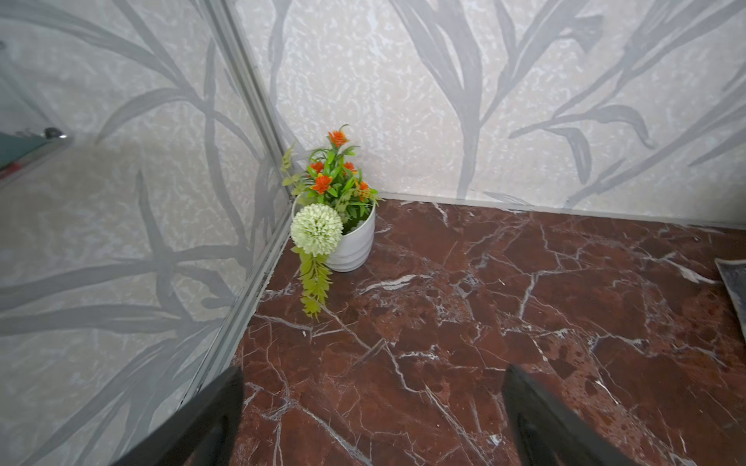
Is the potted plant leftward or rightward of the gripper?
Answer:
Left
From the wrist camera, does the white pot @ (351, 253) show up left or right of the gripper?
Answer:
Left
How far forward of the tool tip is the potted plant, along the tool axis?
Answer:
22.9 centimetres
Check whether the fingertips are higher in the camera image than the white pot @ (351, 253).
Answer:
No
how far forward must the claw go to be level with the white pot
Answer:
28.2 centimetres
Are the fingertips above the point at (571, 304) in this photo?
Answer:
No
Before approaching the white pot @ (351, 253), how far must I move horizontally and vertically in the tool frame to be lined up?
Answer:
Left: 3.1 centimetres, then down: 12.1 centimetres
